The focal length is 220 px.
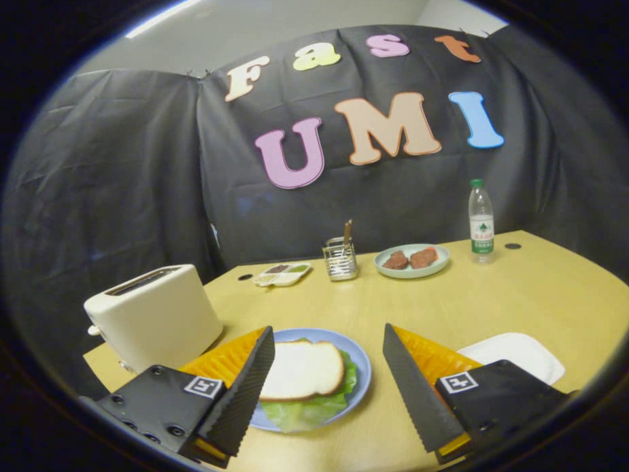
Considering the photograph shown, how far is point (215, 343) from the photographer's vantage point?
0.344 meters

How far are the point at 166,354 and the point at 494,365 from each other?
1.195 ft

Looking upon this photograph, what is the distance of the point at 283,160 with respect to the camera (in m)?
0.940

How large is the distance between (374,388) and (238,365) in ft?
0.655

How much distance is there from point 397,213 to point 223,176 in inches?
33.86

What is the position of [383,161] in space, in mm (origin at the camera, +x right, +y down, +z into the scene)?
(266, -338, 801)

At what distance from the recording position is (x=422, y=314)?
1.094 ft

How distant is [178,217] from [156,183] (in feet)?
0.703

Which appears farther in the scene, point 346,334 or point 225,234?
point 225,234

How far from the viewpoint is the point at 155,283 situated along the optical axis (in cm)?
25.4

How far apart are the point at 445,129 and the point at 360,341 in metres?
0.887

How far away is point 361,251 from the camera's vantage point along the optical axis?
2.986 feet

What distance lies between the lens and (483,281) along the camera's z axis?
1.219 ft

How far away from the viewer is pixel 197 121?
1031mm

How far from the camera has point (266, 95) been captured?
2.930 ft

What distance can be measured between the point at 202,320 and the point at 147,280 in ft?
0.417

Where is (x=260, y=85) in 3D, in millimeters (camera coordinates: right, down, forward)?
(-303, -912, 888)

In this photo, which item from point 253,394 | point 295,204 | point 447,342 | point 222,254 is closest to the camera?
point 253,394

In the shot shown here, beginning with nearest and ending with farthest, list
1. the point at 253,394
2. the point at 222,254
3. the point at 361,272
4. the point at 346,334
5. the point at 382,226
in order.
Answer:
the point at 253,394 → the point at 346,334 → the point at 361,272 → the point at 382,226 → the point at 222,254

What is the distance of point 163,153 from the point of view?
0.821m

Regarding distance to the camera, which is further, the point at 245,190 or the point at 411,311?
the point at 245,190

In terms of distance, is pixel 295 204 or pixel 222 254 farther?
pixel 222 254

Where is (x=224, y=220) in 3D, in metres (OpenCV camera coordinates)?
(-0.452, -0.091, 1.059)
